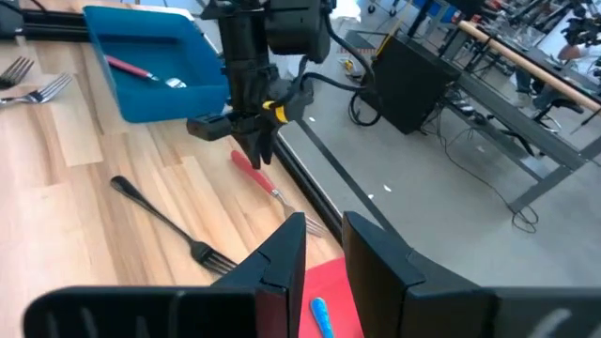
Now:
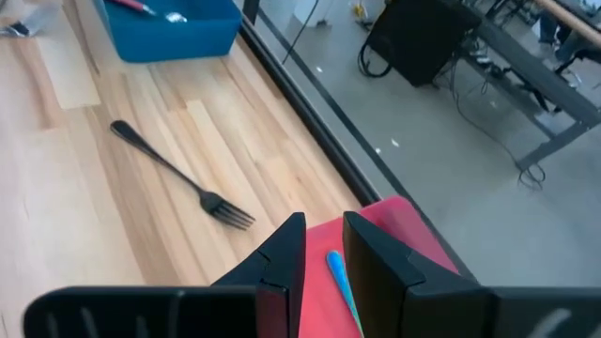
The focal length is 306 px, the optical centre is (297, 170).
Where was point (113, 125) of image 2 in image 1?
[112, 180]
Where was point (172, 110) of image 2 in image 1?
[168, 165]
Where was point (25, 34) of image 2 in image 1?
[39, 100]
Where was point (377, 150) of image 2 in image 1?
[370, 196]
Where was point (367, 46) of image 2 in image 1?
[357, 97]
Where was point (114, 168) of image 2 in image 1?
[111, 220]
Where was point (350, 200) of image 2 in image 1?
[334, 247]
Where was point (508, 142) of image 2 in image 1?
[498, 185]
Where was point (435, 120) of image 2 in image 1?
[425, 165]
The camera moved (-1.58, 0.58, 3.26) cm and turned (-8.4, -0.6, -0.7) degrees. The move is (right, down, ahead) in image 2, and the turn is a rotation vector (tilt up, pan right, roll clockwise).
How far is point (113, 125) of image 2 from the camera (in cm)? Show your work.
In image 1: (112, 180)
Lens distortion: small
With the camera's turn undone = (112, 180) rotated by (8.4, 0.6, 0.7) degrees = (115, 133)
Parallax in y = 133 - 125 = 8 px, too small to triangulate
Depth ≈ 35.9 cm
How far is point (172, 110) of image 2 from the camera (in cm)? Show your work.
In image 1: (168, 165)
Lens distortion: small
With the camera's turn undone = (168, 165) rotated by (8.4, 0.6, 0.7) degrees = (170, 118)
Parallax in y = 118 - 110 = 8 px, too small to triangulate
Depth ≈ 40.5 cm
